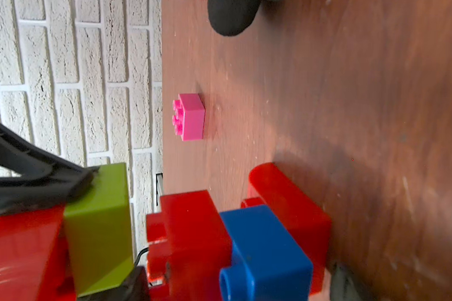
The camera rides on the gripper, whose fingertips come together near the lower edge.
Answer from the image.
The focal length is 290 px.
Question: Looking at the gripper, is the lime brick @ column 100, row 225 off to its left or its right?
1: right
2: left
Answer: 2

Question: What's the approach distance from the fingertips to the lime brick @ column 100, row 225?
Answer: 0.01 m.

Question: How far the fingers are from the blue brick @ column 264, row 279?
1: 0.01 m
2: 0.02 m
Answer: 2

